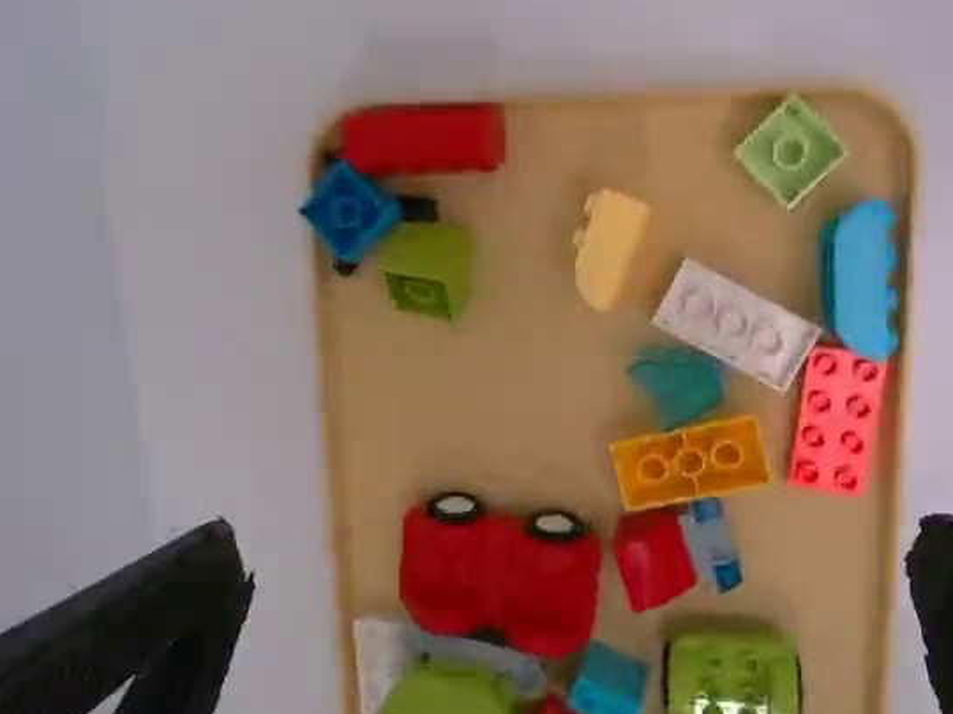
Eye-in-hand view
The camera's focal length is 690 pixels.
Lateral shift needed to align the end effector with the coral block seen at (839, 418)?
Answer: 110 millimetres right.
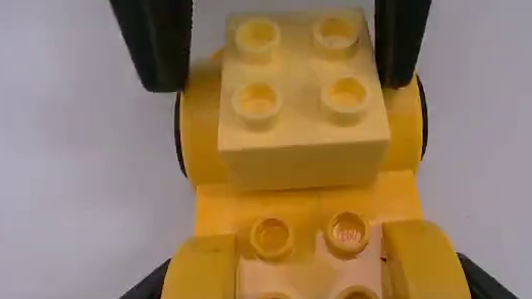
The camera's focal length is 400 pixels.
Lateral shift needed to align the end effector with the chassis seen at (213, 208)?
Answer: 24 millimetres left.
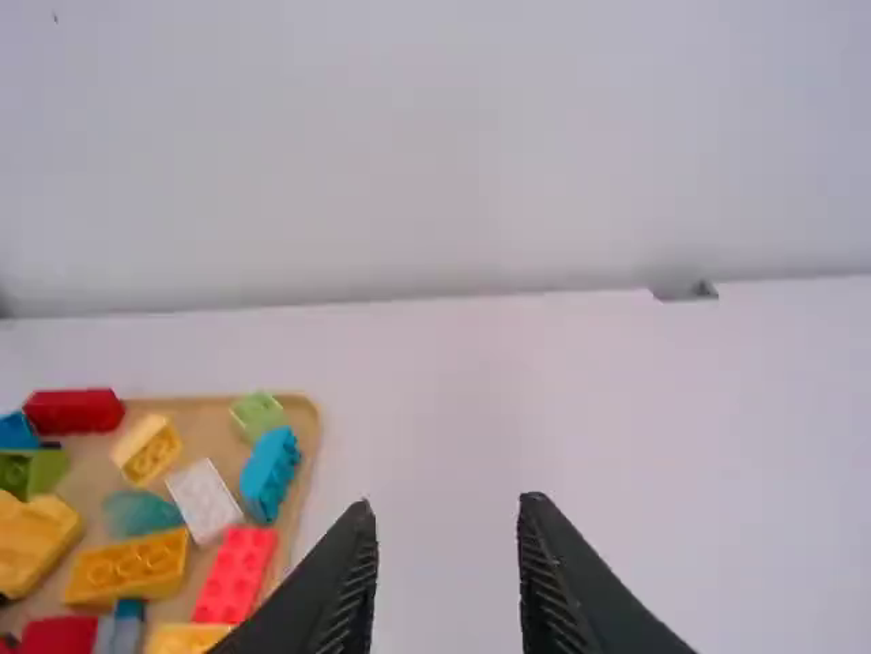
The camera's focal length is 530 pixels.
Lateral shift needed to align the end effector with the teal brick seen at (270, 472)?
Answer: 118 millimetres left.
